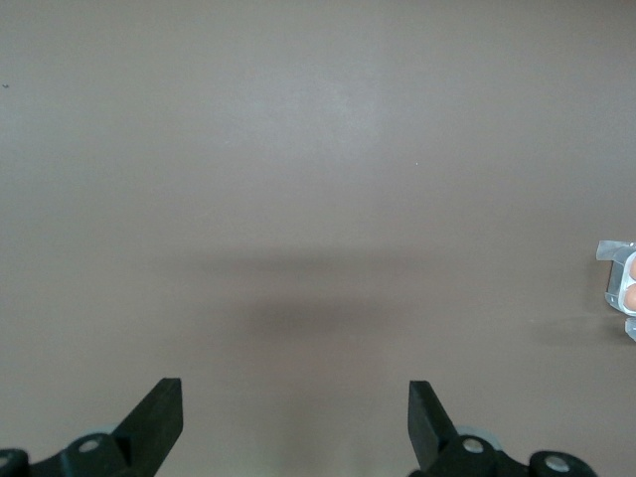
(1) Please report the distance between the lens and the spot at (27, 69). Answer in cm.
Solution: 53.0 cm
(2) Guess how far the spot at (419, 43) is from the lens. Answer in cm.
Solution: 52.8 cm
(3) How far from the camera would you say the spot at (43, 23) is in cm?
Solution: 51.9 cm
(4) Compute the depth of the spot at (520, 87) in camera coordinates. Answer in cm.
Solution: 53.9 cm
